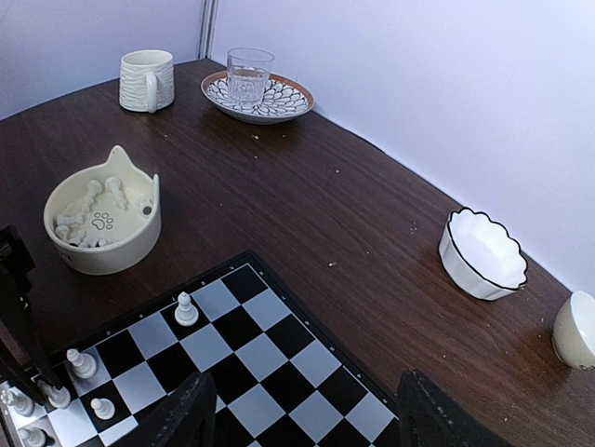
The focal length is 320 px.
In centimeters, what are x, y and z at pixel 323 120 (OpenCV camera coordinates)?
(4.0, -19.4, 58.7)

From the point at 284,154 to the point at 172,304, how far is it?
11.62 inches

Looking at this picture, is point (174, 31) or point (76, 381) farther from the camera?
point (174, 31)

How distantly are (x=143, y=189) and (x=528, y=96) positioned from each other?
555mm

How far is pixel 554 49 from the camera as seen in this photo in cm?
31.8

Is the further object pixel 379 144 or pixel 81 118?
pixel 379 144

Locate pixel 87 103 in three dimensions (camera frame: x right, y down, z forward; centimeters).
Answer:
(-39.2, -21.5, 45.8)

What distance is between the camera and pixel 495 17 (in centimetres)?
35.2

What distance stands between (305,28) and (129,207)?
0.488m

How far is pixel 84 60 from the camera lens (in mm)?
492

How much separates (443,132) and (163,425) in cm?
55.3

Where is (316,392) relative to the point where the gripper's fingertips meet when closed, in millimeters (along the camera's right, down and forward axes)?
(10, 79, 130)

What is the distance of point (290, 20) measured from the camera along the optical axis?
0.568 metres

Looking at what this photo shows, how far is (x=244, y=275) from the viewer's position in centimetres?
28.5

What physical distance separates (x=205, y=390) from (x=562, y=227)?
58.6cm

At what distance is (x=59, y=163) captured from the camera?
342 mm

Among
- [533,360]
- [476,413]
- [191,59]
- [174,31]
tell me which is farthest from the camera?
[191,59]

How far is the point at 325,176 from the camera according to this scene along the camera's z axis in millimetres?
454

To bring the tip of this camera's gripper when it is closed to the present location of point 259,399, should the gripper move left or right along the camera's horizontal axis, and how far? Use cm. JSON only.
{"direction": "left", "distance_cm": 3.3}

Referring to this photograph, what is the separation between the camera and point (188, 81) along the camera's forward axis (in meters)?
0.589

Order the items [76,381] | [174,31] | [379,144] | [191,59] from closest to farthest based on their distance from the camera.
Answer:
[76,381]
[379,144]
[174,31]
[191,59]

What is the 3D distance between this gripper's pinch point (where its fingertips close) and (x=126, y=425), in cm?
17.0

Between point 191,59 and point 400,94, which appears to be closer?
point 400,94

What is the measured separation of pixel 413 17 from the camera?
0.431 metres

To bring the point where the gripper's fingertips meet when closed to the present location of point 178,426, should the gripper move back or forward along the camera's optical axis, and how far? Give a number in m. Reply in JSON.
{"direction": "back", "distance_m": 0.027}

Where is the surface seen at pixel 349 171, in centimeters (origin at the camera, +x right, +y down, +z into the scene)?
(7.2, -7.6, 48.0)

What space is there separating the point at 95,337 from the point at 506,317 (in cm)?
45.7
